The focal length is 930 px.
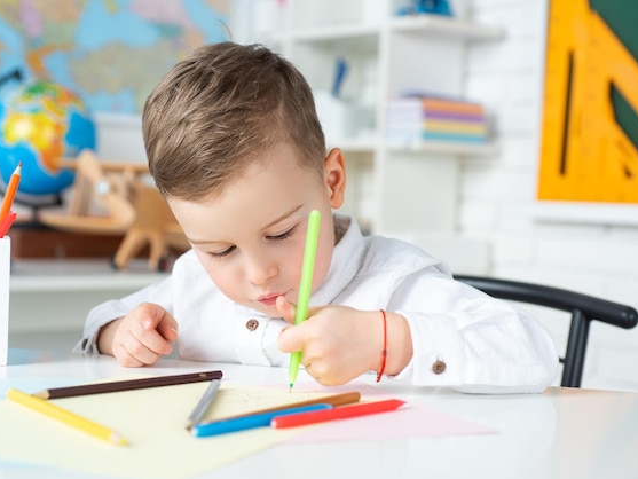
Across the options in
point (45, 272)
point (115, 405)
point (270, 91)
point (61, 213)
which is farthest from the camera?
point (61, 213)

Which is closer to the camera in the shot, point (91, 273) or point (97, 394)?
point (97, 394)

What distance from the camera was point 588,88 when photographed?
2.24 m

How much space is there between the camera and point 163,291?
1172 mm

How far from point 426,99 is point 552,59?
1.06 ft

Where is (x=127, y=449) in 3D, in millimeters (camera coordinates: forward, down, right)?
(598, 135, -123)

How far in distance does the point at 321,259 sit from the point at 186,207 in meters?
0.15

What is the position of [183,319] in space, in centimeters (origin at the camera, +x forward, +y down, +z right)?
(111, 10, -16)

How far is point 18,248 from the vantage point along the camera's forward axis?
227 cm

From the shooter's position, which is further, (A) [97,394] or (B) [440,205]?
(B) [440,205]

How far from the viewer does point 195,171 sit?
2.89 feet

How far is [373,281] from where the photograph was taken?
3.41 feet

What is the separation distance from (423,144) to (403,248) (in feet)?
4.19

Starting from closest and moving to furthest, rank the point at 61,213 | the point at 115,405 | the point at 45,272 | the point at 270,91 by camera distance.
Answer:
1. the point at 115,405
2. the point at 270,91
3. the point at 45,272
4. the point at 61,213

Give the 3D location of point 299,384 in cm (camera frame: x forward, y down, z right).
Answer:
(84, 13, -2)

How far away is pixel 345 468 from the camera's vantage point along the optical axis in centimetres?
57

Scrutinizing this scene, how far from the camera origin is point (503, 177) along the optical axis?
96.5 inches

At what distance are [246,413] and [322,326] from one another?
114 millimetres

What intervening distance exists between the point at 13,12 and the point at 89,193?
520 mm

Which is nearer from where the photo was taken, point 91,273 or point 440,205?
point 91,273

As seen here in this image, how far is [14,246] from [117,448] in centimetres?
177

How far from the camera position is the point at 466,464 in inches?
23.1

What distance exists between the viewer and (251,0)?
2950 mm
